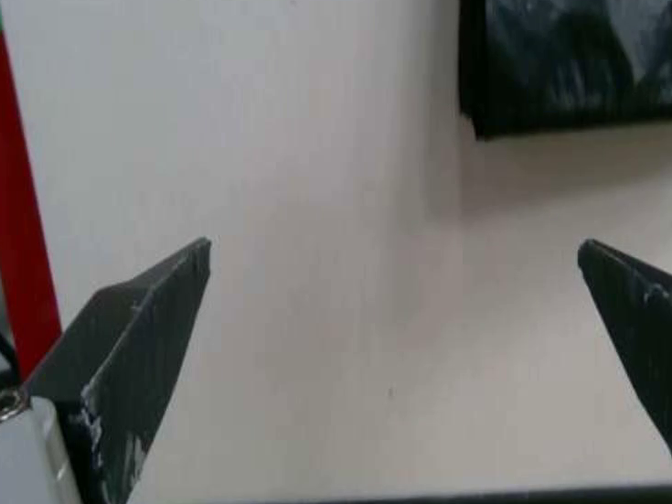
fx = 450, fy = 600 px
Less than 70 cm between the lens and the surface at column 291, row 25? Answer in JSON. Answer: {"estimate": true}
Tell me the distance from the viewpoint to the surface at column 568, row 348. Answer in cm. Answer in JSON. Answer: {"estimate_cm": 50.6}
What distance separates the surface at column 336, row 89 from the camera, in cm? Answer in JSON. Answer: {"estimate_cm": 43.6}
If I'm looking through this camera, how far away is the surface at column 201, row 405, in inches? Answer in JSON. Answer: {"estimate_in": 21.1}
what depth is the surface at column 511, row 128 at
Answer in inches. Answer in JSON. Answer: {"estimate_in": 14.6}
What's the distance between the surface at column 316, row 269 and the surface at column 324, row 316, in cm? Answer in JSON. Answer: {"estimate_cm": 4.3}
